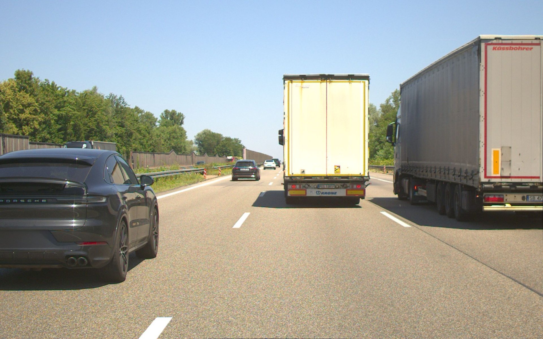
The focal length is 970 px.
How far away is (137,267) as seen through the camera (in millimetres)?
12502

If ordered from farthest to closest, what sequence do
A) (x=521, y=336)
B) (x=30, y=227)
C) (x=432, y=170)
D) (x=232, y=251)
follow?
(x=432, y=170) > (x=232, y=251) > (x=30, y=227) > (x=521, y=336)

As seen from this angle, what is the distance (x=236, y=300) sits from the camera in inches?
408

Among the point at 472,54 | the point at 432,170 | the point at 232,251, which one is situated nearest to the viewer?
the point at 232,251

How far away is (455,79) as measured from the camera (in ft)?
78.8

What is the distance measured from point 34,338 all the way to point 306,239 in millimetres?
10188

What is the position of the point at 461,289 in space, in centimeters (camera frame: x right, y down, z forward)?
(220, 141, 1108)

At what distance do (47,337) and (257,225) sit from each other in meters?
13.4

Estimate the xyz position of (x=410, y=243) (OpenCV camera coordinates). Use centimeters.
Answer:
(249, 136, 1713)

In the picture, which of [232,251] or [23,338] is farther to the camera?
[232,251]

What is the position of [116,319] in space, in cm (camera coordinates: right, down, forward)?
(-146, 146, 927)

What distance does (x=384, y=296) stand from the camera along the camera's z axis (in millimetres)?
10674

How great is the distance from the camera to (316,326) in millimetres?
8753

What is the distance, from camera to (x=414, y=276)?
40.9 ft

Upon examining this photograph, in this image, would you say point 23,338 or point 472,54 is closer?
point 23,338

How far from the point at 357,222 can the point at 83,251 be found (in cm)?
1385

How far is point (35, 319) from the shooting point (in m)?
9.22

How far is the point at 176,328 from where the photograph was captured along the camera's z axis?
8745 millimetres

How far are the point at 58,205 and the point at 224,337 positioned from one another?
2186 millimetres

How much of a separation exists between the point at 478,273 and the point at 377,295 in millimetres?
2585

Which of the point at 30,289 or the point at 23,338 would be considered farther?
the point at 30,289

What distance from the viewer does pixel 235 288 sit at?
37.2 feet

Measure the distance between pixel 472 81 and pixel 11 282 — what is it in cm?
1474
